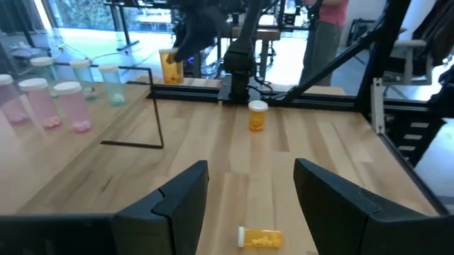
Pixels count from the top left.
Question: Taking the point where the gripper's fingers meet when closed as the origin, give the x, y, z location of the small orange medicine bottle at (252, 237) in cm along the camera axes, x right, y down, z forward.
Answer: [2.3, 13.4, 21.4]

